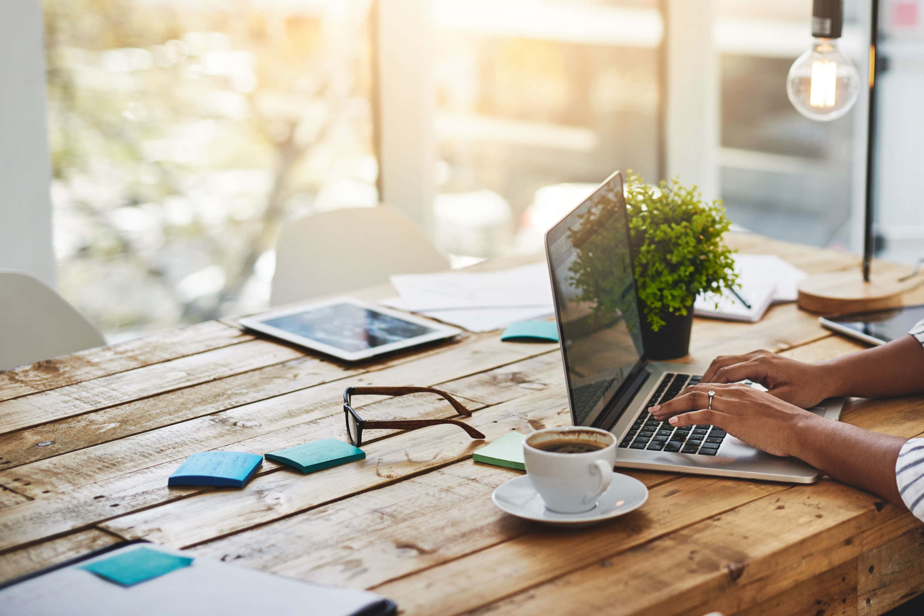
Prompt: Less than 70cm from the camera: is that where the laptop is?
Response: No

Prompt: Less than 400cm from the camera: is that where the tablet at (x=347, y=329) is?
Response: Yes

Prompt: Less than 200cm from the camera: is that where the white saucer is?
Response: Yes

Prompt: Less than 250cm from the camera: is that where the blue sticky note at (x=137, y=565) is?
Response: Yes

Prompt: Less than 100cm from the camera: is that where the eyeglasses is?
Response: No

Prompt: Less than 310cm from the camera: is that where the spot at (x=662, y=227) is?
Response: Yes

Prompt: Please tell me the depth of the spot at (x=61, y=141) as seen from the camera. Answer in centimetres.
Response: 248

